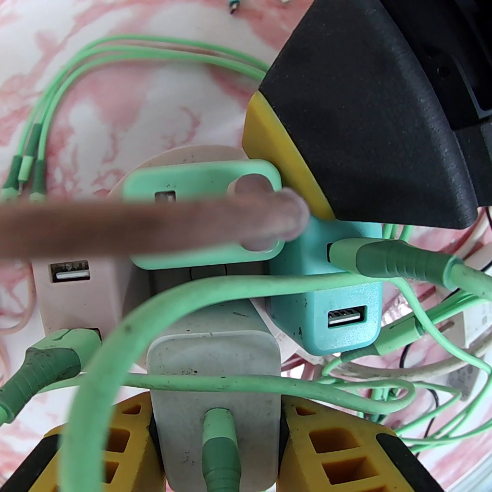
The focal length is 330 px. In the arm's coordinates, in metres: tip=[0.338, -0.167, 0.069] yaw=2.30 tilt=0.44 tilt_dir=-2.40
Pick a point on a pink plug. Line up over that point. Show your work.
Pink plug: at (74, 288)
Where the gripper would land: (201, 397)
Error right in the picture ≈ -0.035 m
Error up in the picture ≈ 0.035 m
Picture right, in the arm's axes = (cos(yaw), sin(yaw)) = (cos(2.30), sin(2.30)) = (-0.666, 0.746)
Picture up, in the arm's axes = (-sin(yaw), cos(yaw)) = (-0.746, -0.666)
Move = error right · picture right + error up · picture up = -0.035 · (-0.666, 0.746) + 0.035 · (-0.746, -0.666) = (-0.003, -0.049) m
New position = tip + move = (0.338, -0.167) + (-0.003, -0.049) = (0.335, -0.216) m
Distance to move = √((-0.003)² + (-0.049)²) = 0.049 m
Already lined up (within 0.02 m)? 0.049 ≥ 0.02, so no
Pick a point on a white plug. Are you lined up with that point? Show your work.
White plug: at (213, 356)
Where the gripper would land: (201, 397)
Error right in the picture ≈ 0.004 m
Error up in the picture ≈ 0.022 m
Picture right, in the arm's axes = (cos(yaw), sin(yaw)) = (cos(2.30), sin(2.30)) = (-0.666, 0.746)
Picture up, in the arm's axes = (-sin(yaw), cos(yaw)) = (-0.746, -0.666)
Move = error right · picture right + error up · picture up = 0.004 · (-0.666, 0.746) + 0.022 · (-0.746, -0.666) = (-0.019, -0.012) m
New position = tip + move = (0.338, -0.167) + (-0.019, -0.012) = (0.319, -0.179) m
Distance to move = √((-0.019)² + (-0.012)²) = 0.022 m
Lined up (within 0.02 m)? 0.022 ≥ 0.02, so no
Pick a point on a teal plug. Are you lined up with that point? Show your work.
Teal plug: at (328, 307)
Where the gripper would land: (201, 397)
Error right in the picture ≈ 0.034 m
Error up in the picture ≈ 0.030 m
Picture right, in the arm's axes = (cos(yaw), sin(yaw)) = (cos(2.30), sin(2.30)) = (-0.666, 0.746)
Picture up, in the arm's axes = (-sin(yaw), cos(yaw)) = (-0.746, -0.666)
Move = error right · picture right + error up · picture up = 0.034 · (-0.666, 0.746) + 0.030 · (-0.746, -0.666) = (-0.045, 0.005) m
New position = tip + move = (0.338, -0.167) + (-0.045, 0.005) = (0.293, -0.162) m
Distance to move = √((-0.045)² + 0.005²) = 0.045 m
Lined up (within 0.02 m)? 0.045 ≥ 0.02, so no
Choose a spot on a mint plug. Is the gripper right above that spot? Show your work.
Mint plug: at (199, 178)
Where the gripper would land: (201, 397)
Error right in the picture ≈ 0.000 m
Error up in the picture ≈ 0.063 m
Picture right, in the arm's axes = (cos(yaw), sin(yaw)) = (cos(2.30), sin(2.30)) = (-0.666, 0.746)
Picture up, in the arm's axes = (-sin(yaw), cos(yaw)) = (-0.746, -0.666)
Move = error right · picture right + error up · picture up = 0.000 · (-0.666, 0.746) + 0.063 · (-0.746, -0.666) = (-0.047, -0.042) m
New position = tip + move = (0.338, -0.167) + (-0.047, -0.042) = (0.291, -0.209) m
Distance to move = √((-0.047)² + (-0.042)²) = 0.063 m
Lined up (within 0.02 m)? 0.063 ≥ 0.02, so no
